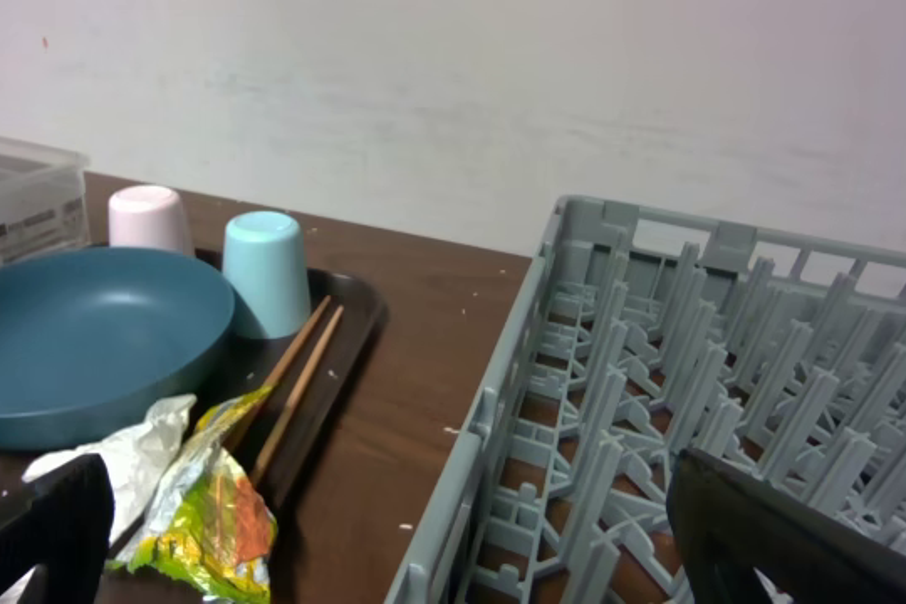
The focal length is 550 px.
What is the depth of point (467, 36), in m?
0.54
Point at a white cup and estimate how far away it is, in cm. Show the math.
Location: (146, 208)
Opposite edges: (110, 212), (186, 222)
Size in the image = √((186 − 110)² + (222 − 212)²) = 77 px
Real size ≈ 5.9 cm
Depth = focal length × real size ÷ size in the image = 550 × 5.9 ÷ 77 = 42.1 cm
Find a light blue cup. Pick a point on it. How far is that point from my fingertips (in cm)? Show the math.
Where the fingertips would meet: pixel (391, 499), depth ≈ 9.5 cm
Light blue cup: pixel (265, 269), depth ≈ 40.7 cm
Forward = object depth − fingertip depth = 40.7 − 9.5 = 31.2 cm
Right of the fingertips ≈ -9.4 cm
Down from the fingertips ≈ -5.8 cm
Total distance = √(forward² + right² + down²) = √(31.2² + (-9.4)² + (-5.8)²) = 33.1 cm
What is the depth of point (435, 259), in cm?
59.1
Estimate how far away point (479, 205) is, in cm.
61.1
